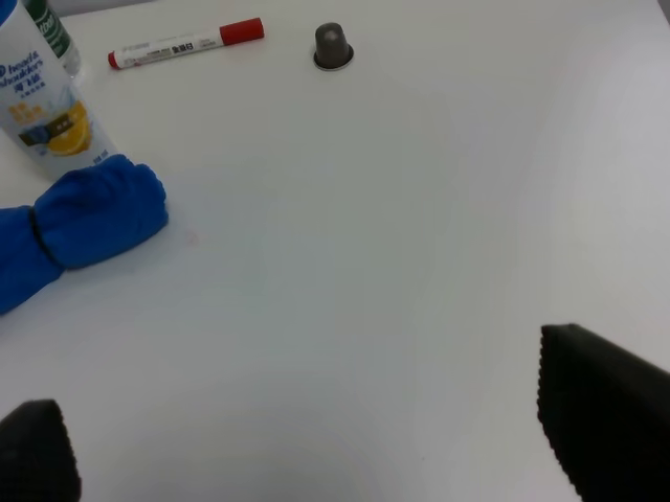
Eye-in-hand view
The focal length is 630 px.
Between the spot at pixel [93, 363] and the spot at pixel [544, 470], the one closer to the camera is the spot at pixel [544, 470].
The spot at pixel [57, 383] and the spot at pixel [127, 154] differ in depth, and the closer of them is the spot at pixel [57, 383].
The depth of the spot at pixel [228, 152] is 44.7 centimetres.
Going straight from the spot at pixel [127, 84] to the spot at pixel [544, 470] covers 41.8 centimetres.
Taking depth into account, the spot at pixel [93, 363] and the spot at pixel [374, 29] are 33.0 centimetres apart.
The scene depth at the spot at pixel [127, 84] is 51.4 centimetres.
The range from the camera to the spot at pixel [374, 29] is 50.8 centimetres.
The 3D distance between the spot at pixel [127, 154] and the spot at pixel [228, 152] comes to 7.7 centimetres.
